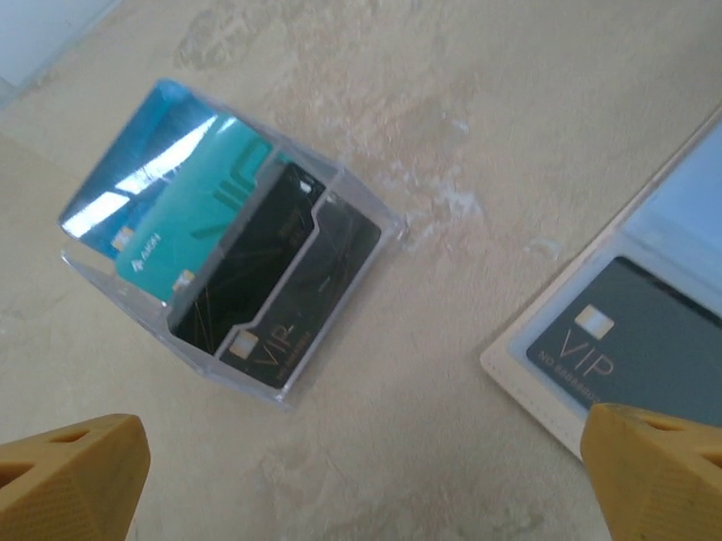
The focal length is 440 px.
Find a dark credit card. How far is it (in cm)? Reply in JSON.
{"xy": [633, 343], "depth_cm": 15.7}
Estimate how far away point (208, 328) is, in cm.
18.2
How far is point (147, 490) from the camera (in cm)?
21.9
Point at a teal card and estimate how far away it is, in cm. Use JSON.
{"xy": [164, 254], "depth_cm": 19.4}
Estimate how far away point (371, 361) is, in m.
0.198
